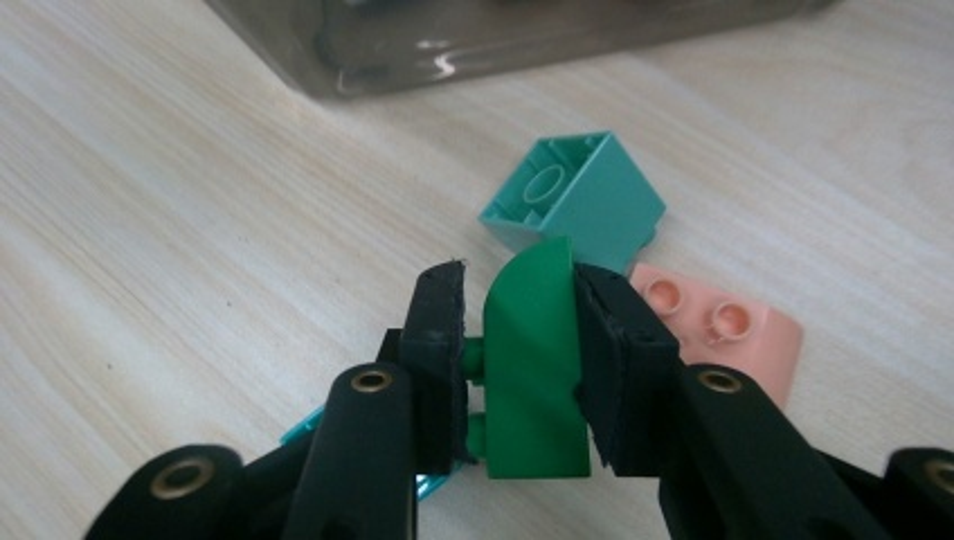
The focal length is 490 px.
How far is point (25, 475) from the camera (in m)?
0.146
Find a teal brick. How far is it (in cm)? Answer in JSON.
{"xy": [574, 201], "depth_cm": 11.8}
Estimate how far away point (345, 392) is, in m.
0.069
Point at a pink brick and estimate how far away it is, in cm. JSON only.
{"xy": [721, 331], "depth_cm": 11.1}
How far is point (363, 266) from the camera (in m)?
0.151
